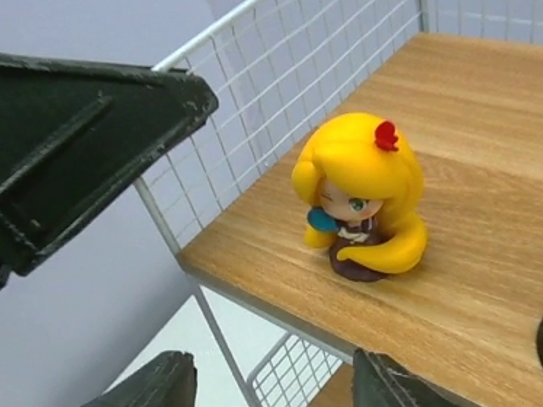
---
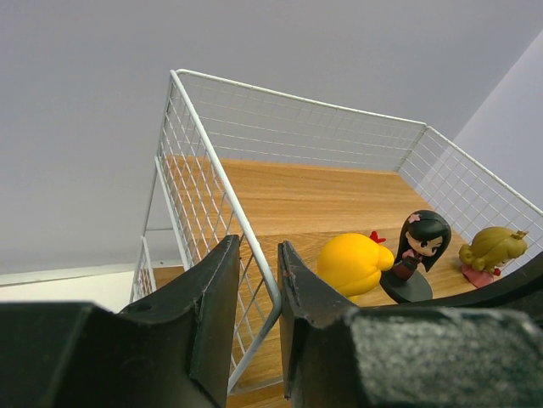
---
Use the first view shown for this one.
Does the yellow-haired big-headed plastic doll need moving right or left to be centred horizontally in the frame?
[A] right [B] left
B
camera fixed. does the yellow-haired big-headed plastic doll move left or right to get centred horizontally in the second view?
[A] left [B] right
A
